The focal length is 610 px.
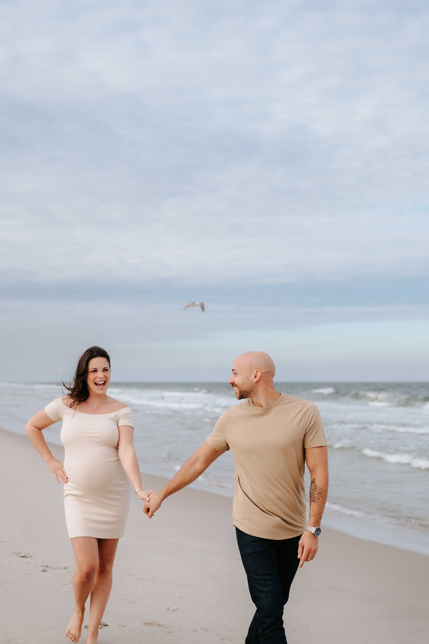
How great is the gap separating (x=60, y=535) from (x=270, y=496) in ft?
13.8

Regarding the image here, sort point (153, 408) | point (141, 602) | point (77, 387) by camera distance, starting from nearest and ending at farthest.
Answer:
point (77, 387), point (141, 602), point (153, 408)

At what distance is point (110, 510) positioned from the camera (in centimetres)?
381

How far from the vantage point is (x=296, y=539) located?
331 cm

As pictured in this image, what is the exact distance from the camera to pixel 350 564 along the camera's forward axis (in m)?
6.81

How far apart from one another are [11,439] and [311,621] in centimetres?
1353

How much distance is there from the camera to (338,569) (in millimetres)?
6605

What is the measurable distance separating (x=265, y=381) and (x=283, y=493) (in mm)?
618

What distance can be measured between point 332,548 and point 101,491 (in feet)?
15.0

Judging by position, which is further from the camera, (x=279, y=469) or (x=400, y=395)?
(x=400, y=395)

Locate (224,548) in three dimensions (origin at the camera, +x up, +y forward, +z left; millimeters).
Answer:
(-2704, 7073, -113)

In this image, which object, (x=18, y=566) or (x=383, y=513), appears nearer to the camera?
(x=18, y=566)

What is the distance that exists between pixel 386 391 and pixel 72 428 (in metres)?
76.6

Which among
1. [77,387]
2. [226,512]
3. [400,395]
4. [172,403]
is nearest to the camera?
[77,387]

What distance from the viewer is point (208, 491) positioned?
36.2 ft

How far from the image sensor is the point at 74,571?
4.21 meters

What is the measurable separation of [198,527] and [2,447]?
8022mm

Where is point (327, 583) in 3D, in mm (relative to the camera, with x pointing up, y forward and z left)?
(-2665, 6059, -1148)

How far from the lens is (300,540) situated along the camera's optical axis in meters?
3.21

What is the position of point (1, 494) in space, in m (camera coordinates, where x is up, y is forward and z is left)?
(-2.50, 8.53, 3.07)

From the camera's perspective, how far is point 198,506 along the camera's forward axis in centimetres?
960

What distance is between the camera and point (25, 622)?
162 inches

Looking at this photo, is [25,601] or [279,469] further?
[25,601]
